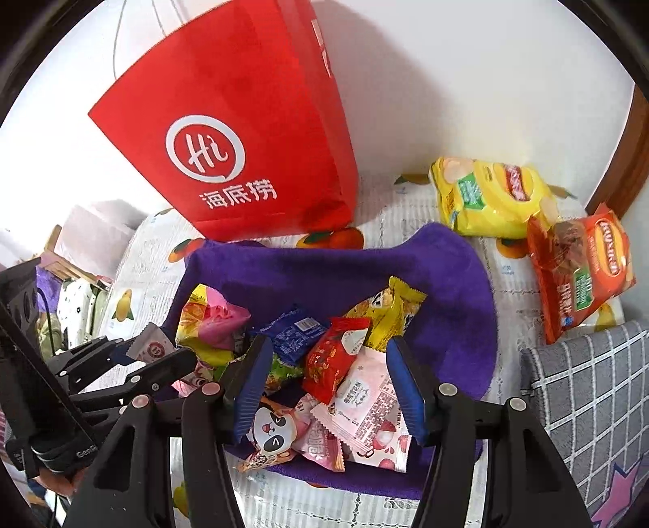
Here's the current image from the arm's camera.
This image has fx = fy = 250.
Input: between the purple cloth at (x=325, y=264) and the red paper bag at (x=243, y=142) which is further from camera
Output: the purple cloth
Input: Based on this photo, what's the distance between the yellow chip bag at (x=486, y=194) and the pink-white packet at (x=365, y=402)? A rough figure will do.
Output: 234 millimeters
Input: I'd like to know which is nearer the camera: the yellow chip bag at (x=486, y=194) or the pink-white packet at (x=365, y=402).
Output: the pink-white packet
